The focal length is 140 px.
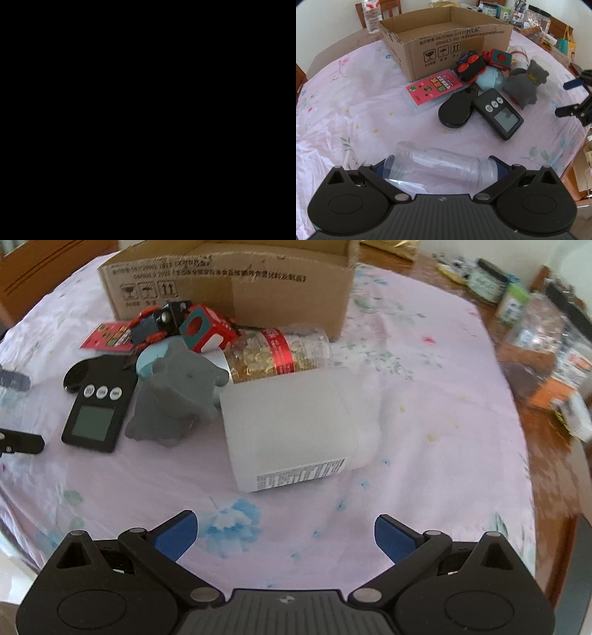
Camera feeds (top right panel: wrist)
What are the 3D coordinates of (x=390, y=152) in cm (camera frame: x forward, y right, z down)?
(15.4, -6.2, 3.4)

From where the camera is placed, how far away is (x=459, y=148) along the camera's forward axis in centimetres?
15.9

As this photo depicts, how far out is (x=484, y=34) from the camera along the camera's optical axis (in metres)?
0.203

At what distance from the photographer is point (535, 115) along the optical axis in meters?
0.184

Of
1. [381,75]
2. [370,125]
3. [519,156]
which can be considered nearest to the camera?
[519,156]

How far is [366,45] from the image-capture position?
309 mm

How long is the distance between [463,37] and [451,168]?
0.196 metres

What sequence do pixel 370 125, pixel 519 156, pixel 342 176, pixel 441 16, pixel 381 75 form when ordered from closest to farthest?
pixel 342 176 < pixel 519 156 < pixel 370 125 < pixel 381 75 < pixel 441 16

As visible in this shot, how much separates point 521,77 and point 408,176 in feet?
0.668

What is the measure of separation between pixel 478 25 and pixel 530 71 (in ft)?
0.795

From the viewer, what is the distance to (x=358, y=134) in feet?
0.541

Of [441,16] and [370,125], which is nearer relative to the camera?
[370,125]

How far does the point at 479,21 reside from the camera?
29.1 centimetres

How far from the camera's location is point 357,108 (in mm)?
187

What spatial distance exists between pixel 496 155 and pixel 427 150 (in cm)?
8.2

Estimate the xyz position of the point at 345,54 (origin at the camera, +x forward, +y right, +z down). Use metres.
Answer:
(0.313, -0.308, -0.221)

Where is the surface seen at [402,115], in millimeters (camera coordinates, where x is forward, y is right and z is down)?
(184, -55, -13)

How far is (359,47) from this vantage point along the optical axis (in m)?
0.328

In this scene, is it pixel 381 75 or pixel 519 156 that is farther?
pixel 381 75

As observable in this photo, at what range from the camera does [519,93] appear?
0.590ft

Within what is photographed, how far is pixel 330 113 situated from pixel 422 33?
29.9 cm

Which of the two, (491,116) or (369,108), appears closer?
(491,116)

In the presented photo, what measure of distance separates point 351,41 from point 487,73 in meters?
0.519
